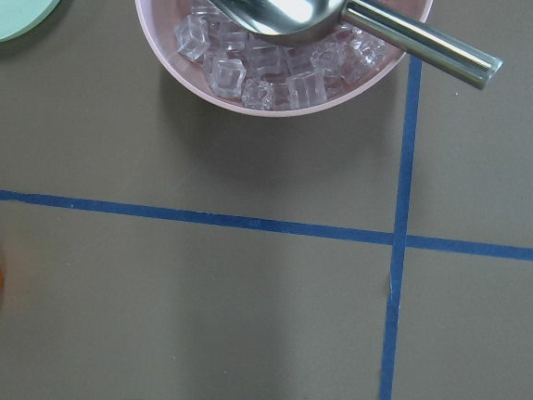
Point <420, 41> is eleven centimetres above the tabletop.
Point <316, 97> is six centimetres above the tabletop.
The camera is thirty-seven centimetres above the tabletop.
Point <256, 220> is zero centimetres above the tabletop.
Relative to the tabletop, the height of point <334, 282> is zero centimetres.
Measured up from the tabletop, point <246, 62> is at five centimetres.
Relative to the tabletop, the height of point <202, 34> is five centimetres.
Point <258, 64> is five centimetres above the tabletop.
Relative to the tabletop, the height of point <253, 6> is nine centimetres.
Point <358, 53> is six centimetres above the tabletop.
